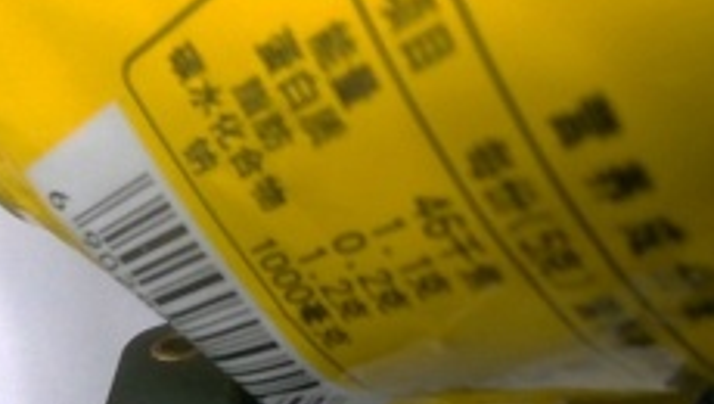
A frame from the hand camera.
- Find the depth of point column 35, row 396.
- 16.6 cm
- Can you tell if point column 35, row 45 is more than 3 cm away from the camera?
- yes
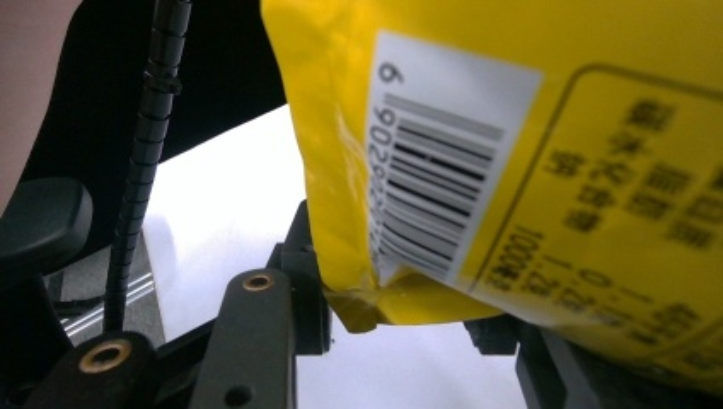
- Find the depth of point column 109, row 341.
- 6.0 cm
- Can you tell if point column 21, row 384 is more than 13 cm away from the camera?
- yes
